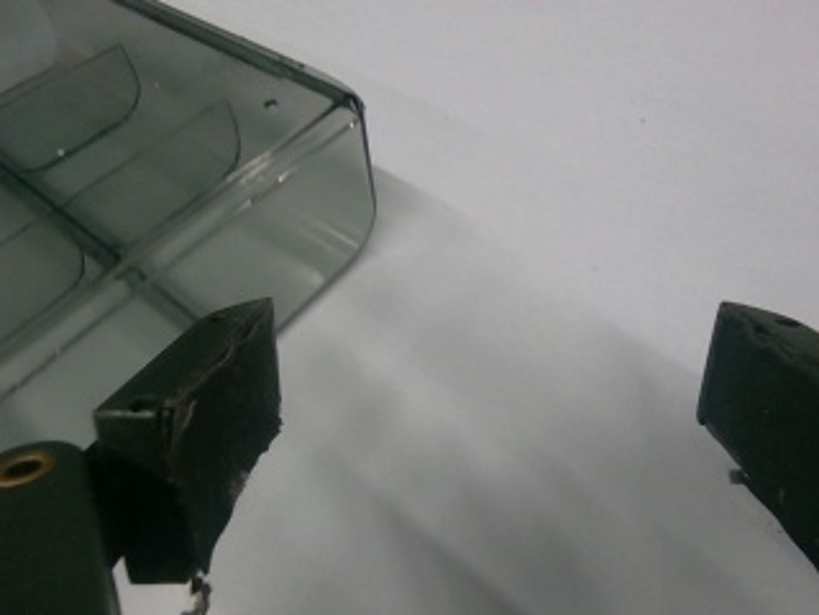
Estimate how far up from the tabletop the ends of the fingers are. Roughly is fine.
35 millimetres
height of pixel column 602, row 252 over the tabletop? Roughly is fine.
0 millimetres
